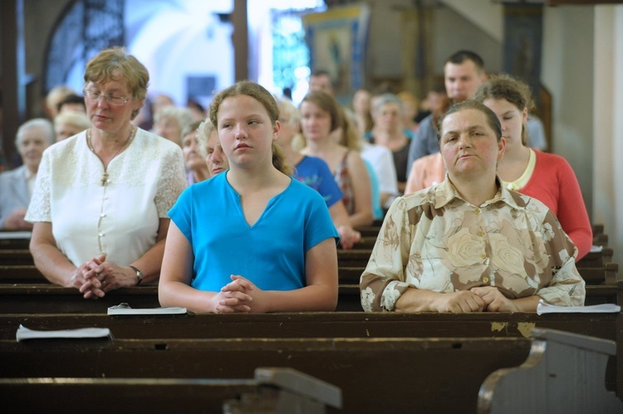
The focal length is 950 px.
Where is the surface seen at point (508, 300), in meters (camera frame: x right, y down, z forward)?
(0.66, 0.32, 3.20)

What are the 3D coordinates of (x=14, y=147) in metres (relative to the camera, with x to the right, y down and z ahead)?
(-2.99, -0.60, 9.58)

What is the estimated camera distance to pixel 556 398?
2592 mm

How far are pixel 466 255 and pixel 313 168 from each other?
67.7 inches

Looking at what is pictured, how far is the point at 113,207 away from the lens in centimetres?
395

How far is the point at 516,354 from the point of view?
2.68 meters

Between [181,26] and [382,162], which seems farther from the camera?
[181,26]

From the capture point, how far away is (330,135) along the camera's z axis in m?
5.71

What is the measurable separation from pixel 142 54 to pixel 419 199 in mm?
21764

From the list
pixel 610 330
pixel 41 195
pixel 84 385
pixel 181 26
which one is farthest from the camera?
pixel 181 26

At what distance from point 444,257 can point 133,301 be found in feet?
4.24

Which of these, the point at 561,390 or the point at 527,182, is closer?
the point at 561,390

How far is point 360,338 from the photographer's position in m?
2.65

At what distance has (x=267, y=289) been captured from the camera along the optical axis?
10.8ft

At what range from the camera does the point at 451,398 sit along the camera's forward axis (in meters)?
2.68

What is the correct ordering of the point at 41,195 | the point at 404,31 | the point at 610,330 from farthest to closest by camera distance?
the point at 404,31
the point at 41,195
the point at 610,330

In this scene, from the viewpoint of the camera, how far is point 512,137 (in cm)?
409

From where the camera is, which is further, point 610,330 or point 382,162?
point 382,162

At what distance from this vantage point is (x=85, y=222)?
395cm

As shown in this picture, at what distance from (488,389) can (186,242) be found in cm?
134

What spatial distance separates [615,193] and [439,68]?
832 centimetres

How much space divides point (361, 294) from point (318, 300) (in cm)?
20

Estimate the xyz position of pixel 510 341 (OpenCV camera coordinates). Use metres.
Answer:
(0.56, 0.38, 2.69)
